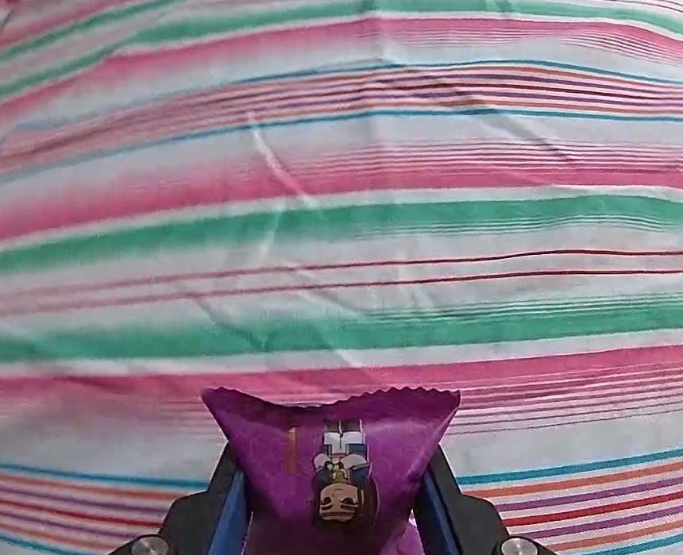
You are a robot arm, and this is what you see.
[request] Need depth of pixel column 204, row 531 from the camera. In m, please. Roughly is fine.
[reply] 0.08
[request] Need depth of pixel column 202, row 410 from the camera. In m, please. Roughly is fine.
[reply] 0.16
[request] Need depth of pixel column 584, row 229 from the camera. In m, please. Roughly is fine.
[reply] 0.18
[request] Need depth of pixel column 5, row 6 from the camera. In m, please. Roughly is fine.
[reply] 0.31
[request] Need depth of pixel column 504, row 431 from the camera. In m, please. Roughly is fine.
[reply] 0.15
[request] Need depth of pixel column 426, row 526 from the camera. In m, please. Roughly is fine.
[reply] 0.09
